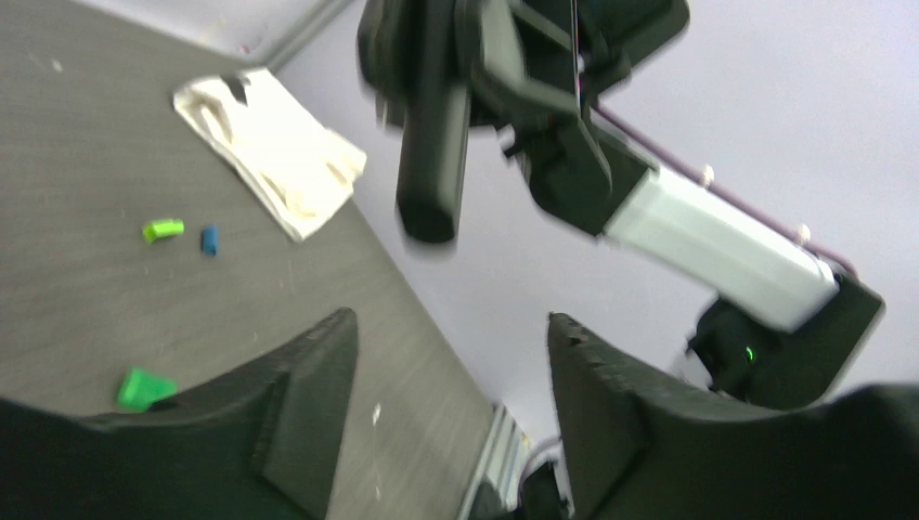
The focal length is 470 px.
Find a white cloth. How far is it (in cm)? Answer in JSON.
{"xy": [298, 163], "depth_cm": 65.2}
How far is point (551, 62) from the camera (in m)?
0.162
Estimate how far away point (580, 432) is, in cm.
10.8
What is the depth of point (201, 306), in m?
0.409
